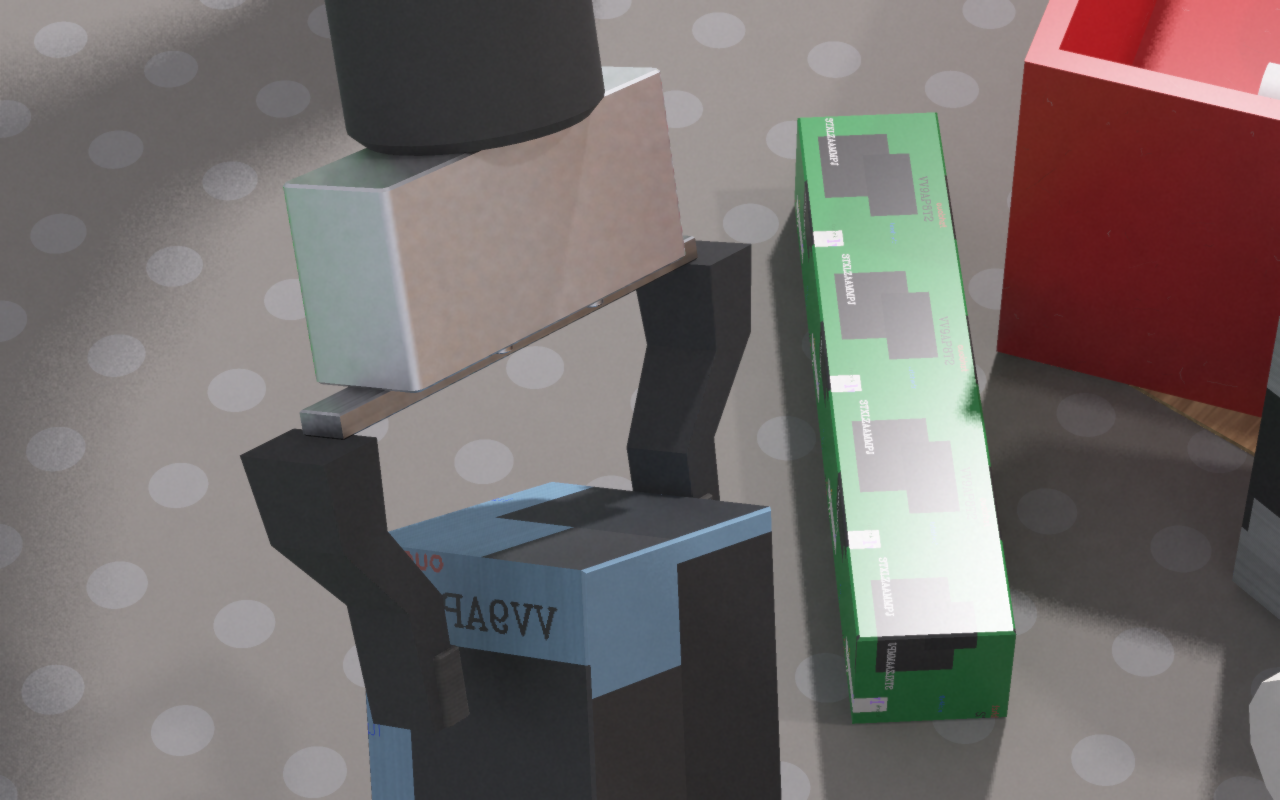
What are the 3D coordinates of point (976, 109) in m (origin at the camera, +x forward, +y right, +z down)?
(1.187, 0.109, -0.094)

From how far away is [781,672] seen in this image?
103.4 cm

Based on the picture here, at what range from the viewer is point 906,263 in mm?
1087

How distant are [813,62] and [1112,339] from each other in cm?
16.7

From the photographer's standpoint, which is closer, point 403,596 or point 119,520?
point 403,596

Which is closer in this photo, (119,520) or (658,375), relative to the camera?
(658,375)

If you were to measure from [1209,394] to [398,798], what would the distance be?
1.142ft

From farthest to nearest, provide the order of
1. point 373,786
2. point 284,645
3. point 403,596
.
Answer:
point 284,645
point 373,786
point 403,596

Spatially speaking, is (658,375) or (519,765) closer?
(519,765)

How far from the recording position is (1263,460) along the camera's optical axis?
1009 mm

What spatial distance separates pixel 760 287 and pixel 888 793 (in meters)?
0.195

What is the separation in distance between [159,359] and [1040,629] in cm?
28.2

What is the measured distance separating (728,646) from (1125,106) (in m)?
0.251

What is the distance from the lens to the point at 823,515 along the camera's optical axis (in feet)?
3.519

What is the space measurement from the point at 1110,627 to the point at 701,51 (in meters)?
0.268

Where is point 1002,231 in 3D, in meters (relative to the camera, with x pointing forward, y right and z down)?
(1.150, 0.114, -0.053)

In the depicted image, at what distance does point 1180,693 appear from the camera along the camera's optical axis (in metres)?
1.028

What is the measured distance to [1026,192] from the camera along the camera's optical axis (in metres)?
1.061

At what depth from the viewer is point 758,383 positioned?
1108mm

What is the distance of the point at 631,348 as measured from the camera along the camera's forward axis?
1.118m

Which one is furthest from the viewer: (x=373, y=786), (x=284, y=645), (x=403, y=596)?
(x=284, y=645)

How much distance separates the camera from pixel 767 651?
33.97 inches

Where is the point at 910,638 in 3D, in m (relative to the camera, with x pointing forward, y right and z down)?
(0.993, 0.074, 0.065)
